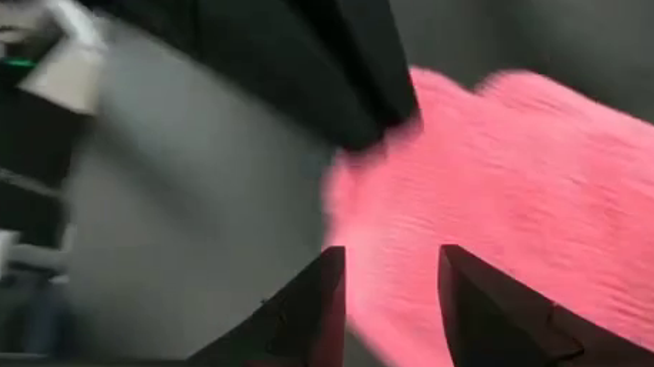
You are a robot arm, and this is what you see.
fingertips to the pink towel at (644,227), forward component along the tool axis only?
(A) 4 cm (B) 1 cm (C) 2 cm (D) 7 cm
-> (C)
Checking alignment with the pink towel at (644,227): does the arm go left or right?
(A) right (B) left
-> (A)
